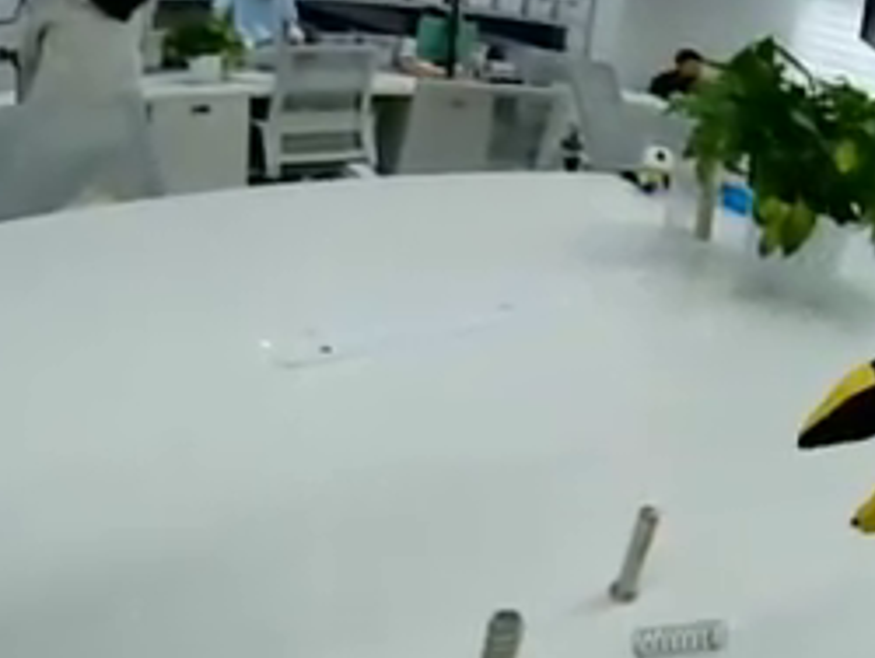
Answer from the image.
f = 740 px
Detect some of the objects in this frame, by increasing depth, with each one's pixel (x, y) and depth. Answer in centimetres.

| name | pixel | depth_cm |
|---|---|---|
| white office chair | [614, 131] | 177.8 |
| white office chair | [201, 141] | 275.3 |
| white office chair | [320, 113] | 296.5 |
| white office chair | [449, 127] | 310.8 |
| green potted plant | [204, 43] | 320.7 |

